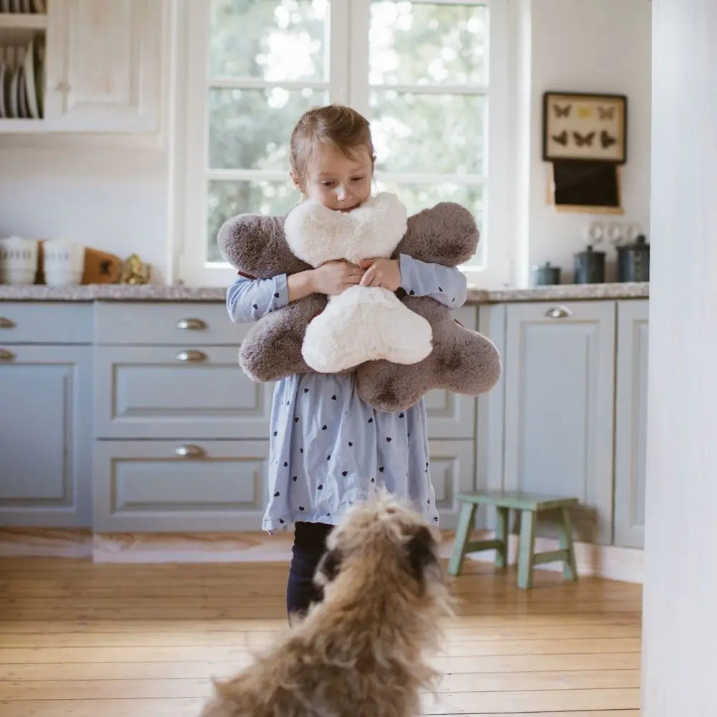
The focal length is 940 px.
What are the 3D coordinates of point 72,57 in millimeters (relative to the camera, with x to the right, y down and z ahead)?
(-996, -1048, 3266)

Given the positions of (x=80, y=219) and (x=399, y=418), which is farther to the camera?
(x=80, y=219)

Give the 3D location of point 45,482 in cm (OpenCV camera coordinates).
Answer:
(-103, 41, 308)

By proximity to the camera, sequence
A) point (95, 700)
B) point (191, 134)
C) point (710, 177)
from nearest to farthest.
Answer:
point (710, 177) → point (95, 700) → point (191, 134)

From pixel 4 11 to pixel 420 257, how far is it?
253 centimetres

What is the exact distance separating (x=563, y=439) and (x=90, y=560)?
5.23ft

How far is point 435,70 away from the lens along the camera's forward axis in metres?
3.64

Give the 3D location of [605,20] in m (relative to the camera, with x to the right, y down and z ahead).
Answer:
(0.92, -1.25, 3.48)

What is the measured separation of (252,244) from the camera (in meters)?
1.49

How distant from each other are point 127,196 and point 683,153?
2.73 m

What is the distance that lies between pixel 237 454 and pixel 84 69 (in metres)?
1.45

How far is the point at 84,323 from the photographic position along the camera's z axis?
307cm

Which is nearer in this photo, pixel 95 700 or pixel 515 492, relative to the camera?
pixel 95 700

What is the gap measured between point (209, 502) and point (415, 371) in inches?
68.0

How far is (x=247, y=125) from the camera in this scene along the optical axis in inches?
141

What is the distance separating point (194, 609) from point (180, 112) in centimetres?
193

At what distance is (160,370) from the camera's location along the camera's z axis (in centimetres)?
303

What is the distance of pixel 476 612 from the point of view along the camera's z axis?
2.46 metres

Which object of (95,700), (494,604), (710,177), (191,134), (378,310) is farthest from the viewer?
(191,134)

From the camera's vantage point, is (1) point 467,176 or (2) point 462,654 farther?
(1) point 467,176

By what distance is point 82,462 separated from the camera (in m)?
3.09

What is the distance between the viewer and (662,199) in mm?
1205

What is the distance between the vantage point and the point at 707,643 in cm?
106
